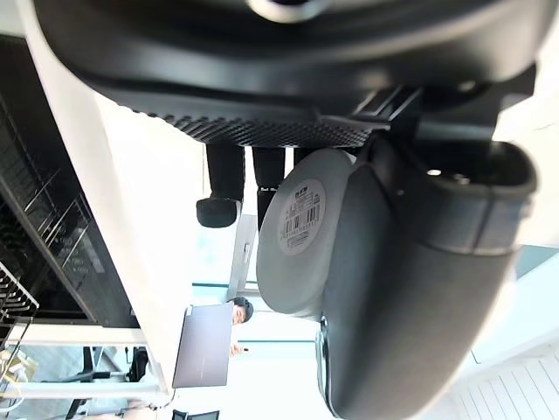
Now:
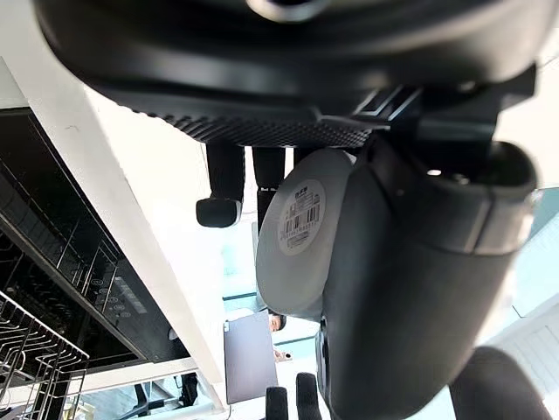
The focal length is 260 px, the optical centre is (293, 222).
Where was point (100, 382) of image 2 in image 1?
[46, 335]
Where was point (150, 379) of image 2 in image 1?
[98, 343]
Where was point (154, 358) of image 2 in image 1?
[104, 322]
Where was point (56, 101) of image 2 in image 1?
hidden
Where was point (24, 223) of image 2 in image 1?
[5, 159]
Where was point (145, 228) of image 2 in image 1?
[121, 190]
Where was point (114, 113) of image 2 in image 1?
hidden
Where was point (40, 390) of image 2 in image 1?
out of view
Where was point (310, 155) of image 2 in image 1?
on the gripper
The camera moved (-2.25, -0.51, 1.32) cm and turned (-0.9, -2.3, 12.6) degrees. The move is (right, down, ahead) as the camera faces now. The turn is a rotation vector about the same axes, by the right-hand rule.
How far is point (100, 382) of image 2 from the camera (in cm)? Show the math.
Match in image 1: (46, 335)
Lens distortion: small
Without the rotation = (46, 335) rotated by (0.9, 2.3, -12.6) degrees = (95, 374)
Parallax in y = 374 - 382 = -8 px, too small to triangulate
Depth ~ 64.7 cm
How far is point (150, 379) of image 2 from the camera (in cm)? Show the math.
Match in image 1: (98, 343)
Lens distortion: small
Without the rotation = (98, 343) rotated by (0.9, 2.3, -12.6) degrees = (144, 372)
Parallax in y = 372 - 379 = -7 px, too small to triangulate
Depth ~ 70.3 cm
